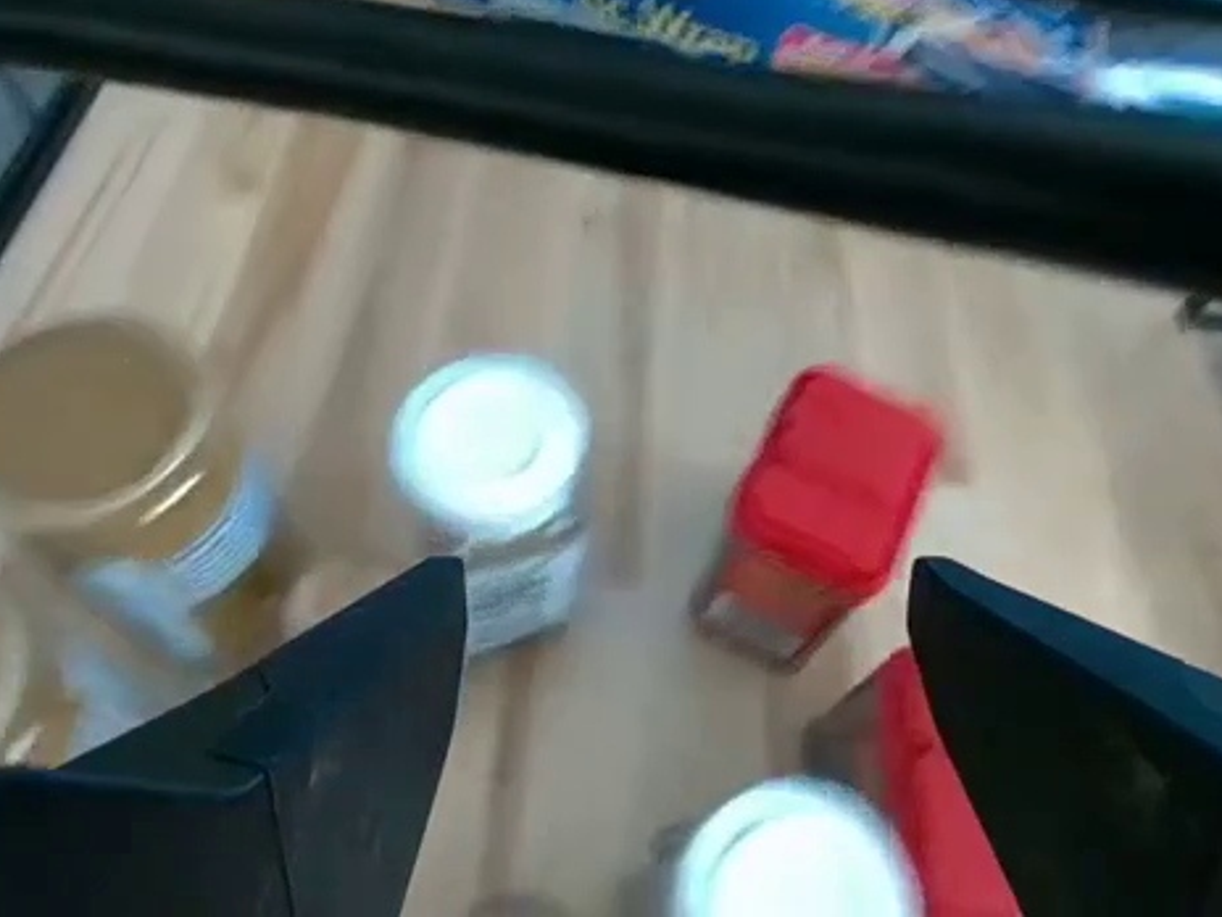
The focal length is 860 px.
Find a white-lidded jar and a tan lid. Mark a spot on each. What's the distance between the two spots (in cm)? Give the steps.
White-lidded jar: pixel (493, 417), depth ≈ 20.6 cm
Tan lid: pixel (77, 420), depth ≈ 19.3 cm
Gap across the image ≈ 9.3 cm
Depth gap = 20.6 − 19.3 = 1.3 cm
Total distance = √(gap across the image² + depth gap²) = √(9.3² + 1.3²) = 9.4 cm
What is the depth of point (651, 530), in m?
0.313
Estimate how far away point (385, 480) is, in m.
0.314
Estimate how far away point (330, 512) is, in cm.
30.6
